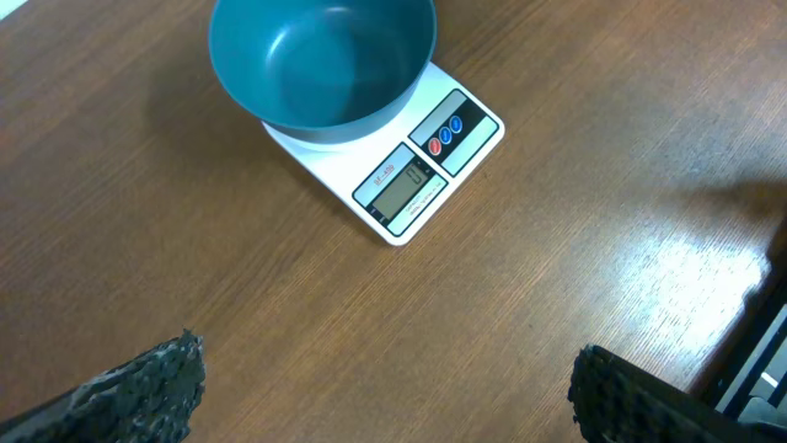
Depth of the white scale at 395,171 from the viewer, in centimetres? Answer in JSON. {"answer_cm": 35.0}
